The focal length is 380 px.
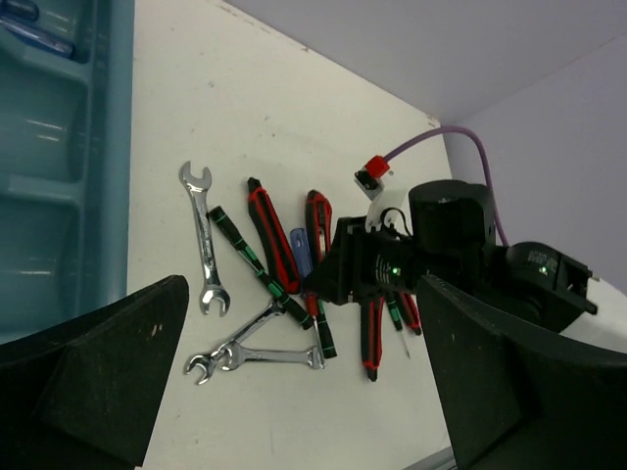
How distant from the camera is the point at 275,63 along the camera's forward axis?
1.986 feet

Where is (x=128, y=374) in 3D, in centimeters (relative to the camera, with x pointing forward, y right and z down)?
(10.3, -5.1, 3.7)

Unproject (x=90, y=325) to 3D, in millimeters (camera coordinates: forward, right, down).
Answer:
(93, -55, 21)

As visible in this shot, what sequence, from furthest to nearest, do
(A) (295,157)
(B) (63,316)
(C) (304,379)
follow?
(A) (295,157), (C) (304,379), (B) (63,316)

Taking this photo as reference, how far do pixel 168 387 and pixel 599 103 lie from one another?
2.975ft

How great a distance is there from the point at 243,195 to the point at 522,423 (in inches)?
17.68

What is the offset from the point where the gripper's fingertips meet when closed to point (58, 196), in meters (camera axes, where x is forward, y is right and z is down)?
(0.155, -0.202, -0.052)

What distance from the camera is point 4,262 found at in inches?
11.88

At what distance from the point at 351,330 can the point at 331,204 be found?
195 mm

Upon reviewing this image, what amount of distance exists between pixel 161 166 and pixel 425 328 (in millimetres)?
376

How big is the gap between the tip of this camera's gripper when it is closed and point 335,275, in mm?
300

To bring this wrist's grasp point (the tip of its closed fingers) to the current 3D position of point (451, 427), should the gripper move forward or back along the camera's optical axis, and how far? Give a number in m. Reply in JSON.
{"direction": "back", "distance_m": 0.035}

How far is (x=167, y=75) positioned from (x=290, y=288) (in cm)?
30.3

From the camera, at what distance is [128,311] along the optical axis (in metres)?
0.103

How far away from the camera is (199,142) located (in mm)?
470

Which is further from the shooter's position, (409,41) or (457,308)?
(409,41)

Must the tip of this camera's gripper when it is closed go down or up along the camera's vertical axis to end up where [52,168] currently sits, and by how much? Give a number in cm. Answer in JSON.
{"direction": "up", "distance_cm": 8.1}

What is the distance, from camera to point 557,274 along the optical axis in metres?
0.309

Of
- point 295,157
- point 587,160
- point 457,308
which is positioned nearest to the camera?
point 457,308

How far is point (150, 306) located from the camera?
0.117 metres

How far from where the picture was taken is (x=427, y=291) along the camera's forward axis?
0.451 ft

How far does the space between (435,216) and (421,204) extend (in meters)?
0.017

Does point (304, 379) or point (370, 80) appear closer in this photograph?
point (304, 379)

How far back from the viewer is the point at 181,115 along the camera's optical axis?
1.521 ft

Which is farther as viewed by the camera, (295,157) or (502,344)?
(295,157)

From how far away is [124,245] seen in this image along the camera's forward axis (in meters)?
0.292

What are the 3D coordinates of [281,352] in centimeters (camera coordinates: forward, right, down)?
(46.3, -4.2, 13.7)
